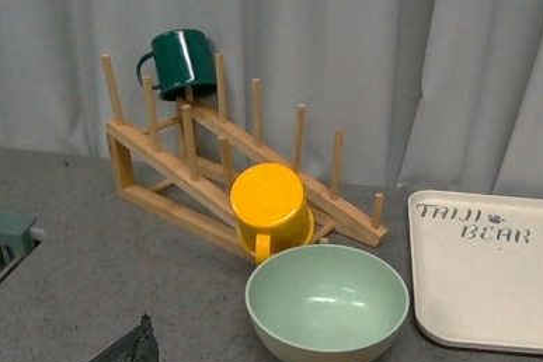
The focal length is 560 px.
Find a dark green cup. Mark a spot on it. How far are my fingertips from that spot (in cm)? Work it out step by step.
Where the fingertips would meet: at (392, 345), depth ≈ 10.2 cm
Dark green cup: at (183, 59), depth ≈ 66.7 cm
Ahead = object depth - fingertip depth = 66.7 - 10.2 = 56.5 cm
Right of the fingertips ≈ -19.2 cm
Down from the fingertips ≈ -23.9 cm
Straight-line distance = √(ahead² + right² + down²) = √(56.5² + (-19.2)² + (-23.9)²) = 64.3 cm
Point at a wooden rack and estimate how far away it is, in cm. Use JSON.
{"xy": [225, 157], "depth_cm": 55.6}
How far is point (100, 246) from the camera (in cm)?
61.1
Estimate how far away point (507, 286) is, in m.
0.584
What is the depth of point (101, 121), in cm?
76.8
